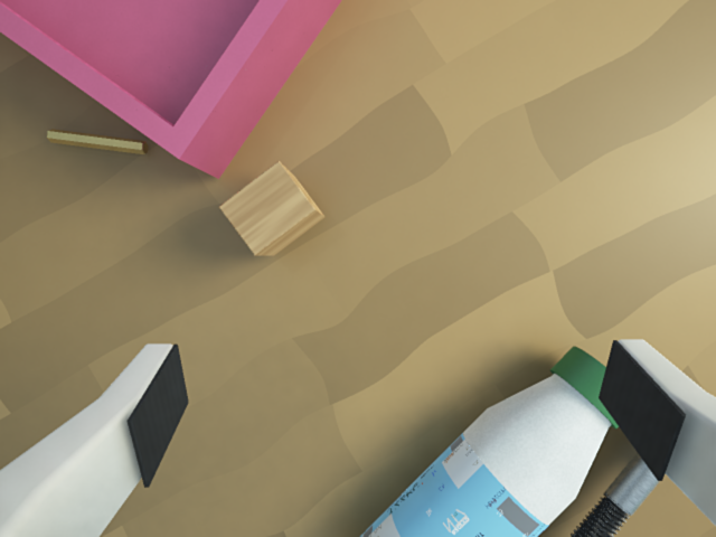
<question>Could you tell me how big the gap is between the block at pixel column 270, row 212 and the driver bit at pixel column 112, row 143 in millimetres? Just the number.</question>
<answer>50</answer>
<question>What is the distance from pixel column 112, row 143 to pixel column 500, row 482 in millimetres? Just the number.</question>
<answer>204</answer>
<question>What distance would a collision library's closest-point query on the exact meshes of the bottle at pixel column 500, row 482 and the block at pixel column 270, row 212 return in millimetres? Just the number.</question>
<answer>101</answer>
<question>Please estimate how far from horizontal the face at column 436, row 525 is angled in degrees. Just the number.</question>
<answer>38</answer>
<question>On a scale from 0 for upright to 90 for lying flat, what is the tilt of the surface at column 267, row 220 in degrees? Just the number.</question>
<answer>90</answer>
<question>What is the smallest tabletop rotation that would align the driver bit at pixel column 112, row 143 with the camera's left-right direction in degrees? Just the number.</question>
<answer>8</answer>
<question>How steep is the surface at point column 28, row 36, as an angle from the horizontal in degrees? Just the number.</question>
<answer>0</answer>
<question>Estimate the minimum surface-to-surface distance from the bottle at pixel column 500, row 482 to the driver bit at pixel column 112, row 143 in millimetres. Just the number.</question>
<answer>176</answer>
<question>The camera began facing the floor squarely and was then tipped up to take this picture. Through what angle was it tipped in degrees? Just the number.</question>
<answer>3</answer>
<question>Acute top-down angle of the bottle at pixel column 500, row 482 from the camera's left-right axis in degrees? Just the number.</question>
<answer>46</answer>
